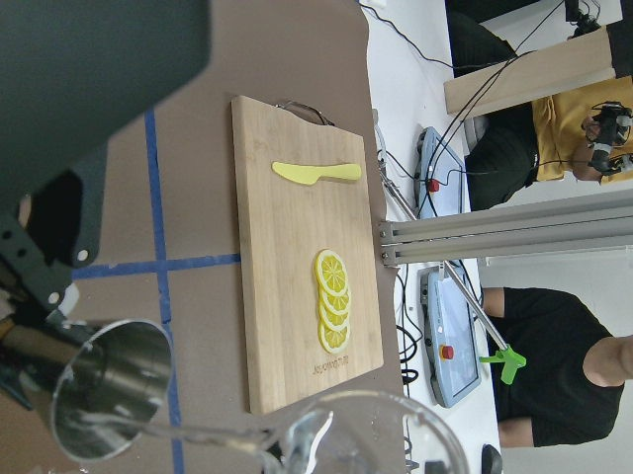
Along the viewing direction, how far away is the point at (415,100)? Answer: Around 112 cm
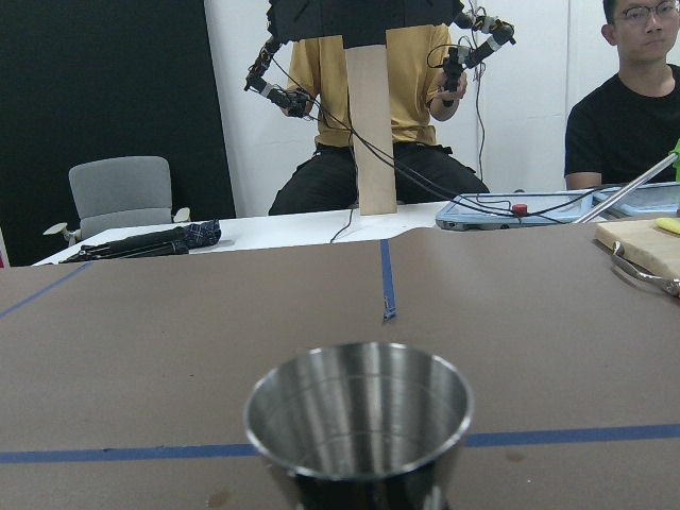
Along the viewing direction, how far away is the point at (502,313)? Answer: Around 40 cm
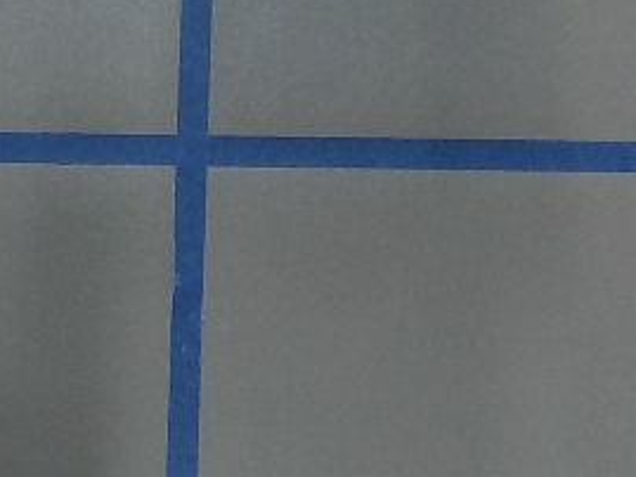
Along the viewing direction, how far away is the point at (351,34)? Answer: Around 36 cm
